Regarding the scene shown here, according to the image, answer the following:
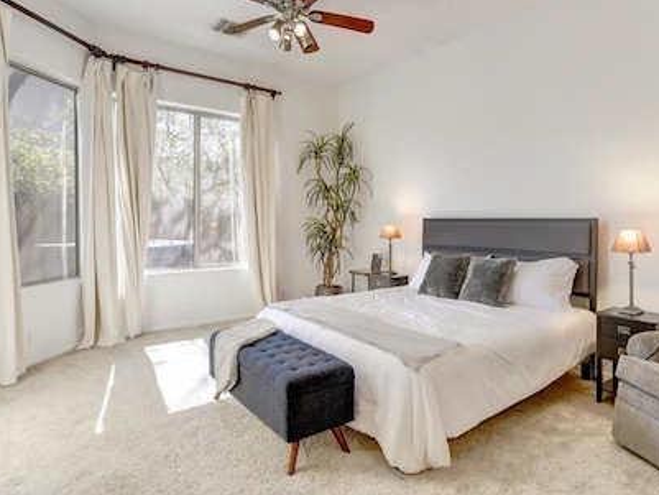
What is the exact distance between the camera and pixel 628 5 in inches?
126

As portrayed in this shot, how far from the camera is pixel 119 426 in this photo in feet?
10.2

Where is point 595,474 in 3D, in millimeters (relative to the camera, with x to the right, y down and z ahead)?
(1398, 1177, 2270)

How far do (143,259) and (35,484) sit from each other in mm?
2916

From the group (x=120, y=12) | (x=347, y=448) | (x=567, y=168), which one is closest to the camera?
(x=347, y=448)

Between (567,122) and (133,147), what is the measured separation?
14.6 feet

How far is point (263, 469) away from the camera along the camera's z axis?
2519mm

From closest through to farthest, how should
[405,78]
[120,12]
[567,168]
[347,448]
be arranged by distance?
[347,448]
[567,168]
[120,12]
[405,78]

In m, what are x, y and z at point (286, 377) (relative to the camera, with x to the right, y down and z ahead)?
(-0.20, 0.66, 2.41)

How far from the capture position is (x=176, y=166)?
18.2ft

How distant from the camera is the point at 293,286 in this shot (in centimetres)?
645

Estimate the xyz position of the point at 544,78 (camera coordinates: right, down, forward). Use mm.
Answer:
(2033, -1598, 3883)

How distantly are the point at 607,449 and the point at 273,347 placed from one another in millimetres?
2058

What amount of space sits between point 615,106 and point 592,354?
2.03 meters

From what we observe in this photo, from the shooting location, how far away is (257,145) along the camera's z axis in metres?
5.80

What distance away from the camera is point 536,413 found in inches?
117

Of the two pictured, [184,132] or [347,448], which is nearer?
[347,448]

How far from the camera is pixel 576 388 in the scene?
3.36 meters

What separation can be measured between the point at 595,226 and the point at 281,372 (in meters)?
2.81

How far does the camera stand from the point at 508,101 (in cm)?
422

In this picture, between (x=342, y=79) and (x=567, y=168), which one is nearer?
(x=567, y=168)

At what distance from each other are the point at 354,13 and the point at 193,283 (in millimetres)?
3586

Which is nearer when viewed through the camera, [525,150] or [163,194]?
[525,150]
